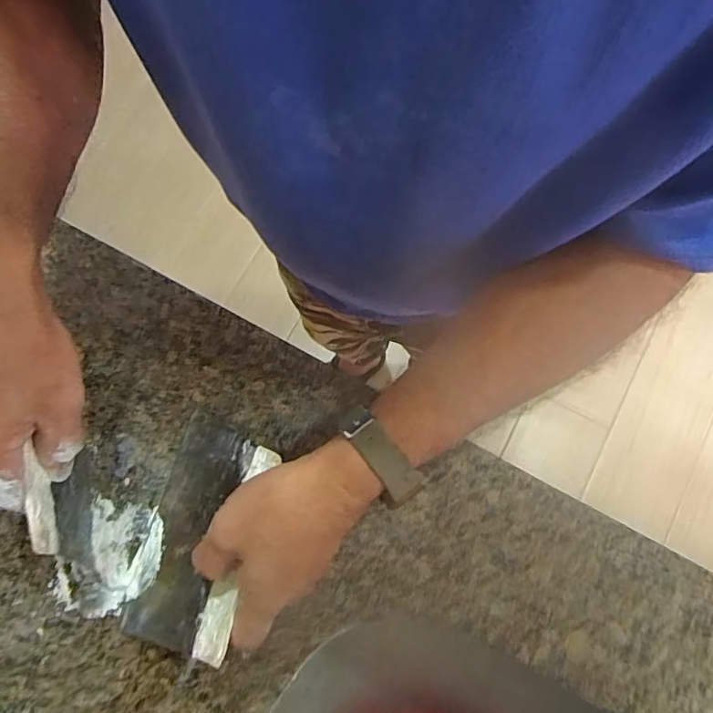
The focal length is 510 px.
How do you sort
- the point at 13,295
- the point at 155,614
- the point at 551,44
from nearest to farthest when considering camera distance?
the point at 551,44 < the point at 13,295 < the point at 155,614

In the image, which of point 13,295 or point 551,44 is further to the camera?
point 13,295

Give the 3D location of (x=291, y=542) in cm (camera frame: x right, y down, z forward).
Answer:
(-3.3, 9.5, 26.2)

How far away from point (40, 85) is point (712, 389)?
142.2 cm

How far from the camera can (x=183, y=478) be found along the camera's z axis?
353mm

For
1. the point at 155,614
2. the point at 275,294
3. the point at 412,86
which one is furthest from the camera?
the point at 275,294

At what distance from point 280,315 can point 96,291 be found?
0.963m

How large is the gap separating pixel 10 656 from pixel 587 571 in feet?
1.265

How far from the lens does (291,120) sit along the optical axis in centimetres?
24.1

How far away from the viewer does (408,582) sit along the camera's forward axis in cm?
33.9

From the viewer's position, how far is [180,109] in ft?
0.991

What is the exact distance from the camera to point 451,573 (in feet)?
1.118

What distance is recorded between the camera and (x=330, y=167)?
25.5 cm

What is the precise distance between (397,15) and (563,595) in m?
0.339

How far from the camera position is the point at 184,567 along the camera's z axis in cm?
32.6

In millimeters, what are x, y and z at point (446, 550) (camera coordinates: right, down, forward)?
(60, 130, 344)

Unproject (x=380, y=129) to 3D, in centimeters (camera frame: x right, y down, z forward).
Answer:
(1.0, -9.7, 22.0)

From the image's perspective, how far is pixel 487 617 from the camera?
1.095ft

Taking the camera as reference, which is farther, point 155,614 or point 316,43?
point 155,614

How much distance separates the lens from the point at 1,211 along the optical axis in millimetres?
244

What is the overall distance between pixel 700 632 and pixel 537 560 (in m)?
0.108

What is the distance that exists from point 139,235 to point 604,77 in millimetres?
1321
